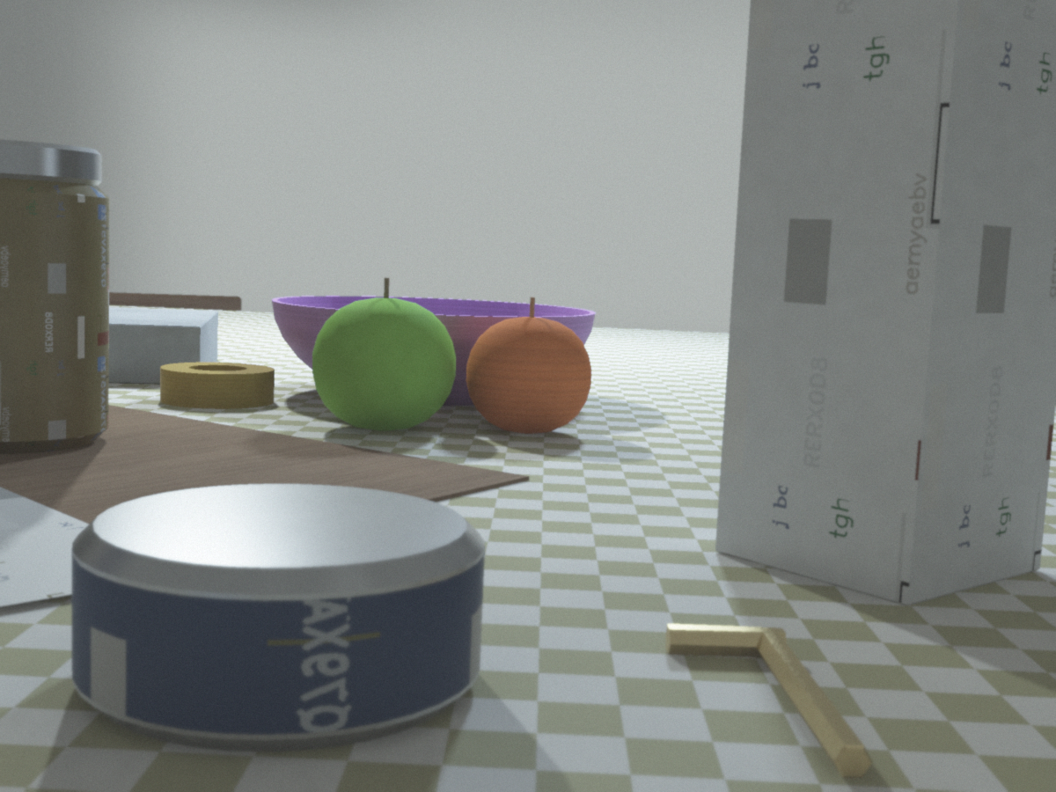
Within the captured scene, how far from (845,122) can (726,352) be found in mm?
863

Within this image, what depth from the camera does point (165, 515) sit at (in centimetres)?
26.0

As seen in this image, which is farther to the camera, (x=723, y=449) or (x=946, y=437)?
(x=723, y=449)

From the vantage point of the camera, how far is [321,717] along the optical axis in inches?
8.86

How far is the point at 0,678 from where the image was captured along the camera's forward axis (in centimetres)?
25.8

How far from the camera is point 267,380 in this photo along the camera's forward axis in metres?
0.685

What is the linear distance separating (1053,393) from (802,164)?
10.8 centimetres

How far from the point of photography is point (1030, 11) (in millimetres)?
346

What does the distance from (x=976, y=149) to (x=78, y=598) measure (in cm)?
25.4

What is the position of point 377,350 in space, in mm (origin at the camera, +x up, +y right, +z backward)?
(21, -71, -581)

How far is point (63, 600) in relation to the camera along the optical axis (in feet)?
1.031

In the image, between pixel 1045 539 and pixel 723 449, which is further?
pixel 1045 539

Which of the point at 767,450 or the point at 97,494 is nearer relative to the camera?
the point at 767,450

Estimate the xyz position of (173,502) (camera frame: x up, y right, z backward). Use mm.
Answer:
(-24, -79, -273)

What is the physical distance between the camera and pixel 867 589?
1.154 ft

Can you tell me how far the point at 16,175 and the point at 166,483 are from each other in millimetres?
141

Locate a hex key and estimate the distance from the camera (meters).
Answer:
(788, 678), 0.266 meters

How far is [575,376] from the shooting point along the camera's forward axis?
1.987ft
